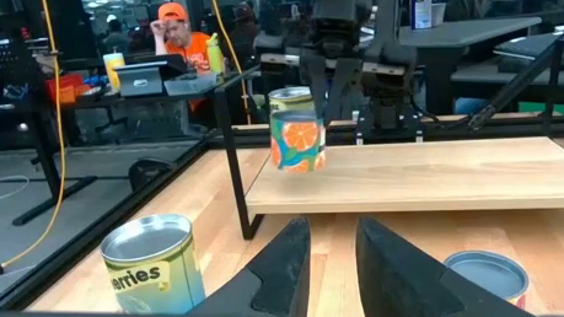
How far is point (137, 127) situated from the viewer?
3.881 m

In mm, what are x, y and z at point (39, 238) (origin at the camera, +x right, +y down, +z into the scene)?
(-1474, 491, 2443)

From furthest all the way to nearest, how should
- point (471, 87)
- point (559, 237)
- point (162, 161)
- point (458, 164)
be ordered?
1. point (471, 87)
2. point (162, 161)
3. point (458, 164)
4. point (559, 237)

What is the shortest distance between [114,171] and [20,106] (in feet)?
4.114

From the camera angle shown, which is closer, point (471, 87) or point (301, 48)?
point (301, 48)

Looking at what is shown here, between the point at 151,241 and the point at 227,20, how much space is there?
340.6 centimetres

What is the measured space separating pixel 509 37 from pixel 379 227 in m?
1.302

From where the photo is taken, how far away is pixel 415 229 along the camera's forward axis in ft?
1.514

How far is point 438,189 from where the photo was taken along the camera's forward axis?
449mm

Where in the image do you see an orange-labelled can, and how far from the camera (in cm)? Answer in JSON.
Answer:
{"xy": [296, 139], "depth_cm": 44.5}

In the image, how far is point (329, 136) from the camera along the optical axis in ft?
2.592

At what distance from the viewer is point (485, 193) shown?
0.427 m

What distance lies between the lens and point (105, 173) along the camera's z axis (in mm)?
3427

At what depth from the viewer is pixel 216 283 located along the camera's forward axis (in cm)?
40.8

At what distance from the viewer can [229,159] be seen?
1.462 ft

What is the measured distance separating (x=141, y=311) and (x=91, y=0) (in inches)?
156.57

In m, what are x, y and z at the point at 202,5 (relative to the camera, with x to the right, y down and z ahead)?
(-0.691, -1.328, 3.478)

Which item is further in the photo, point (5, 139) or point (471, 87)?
point (5, 139)
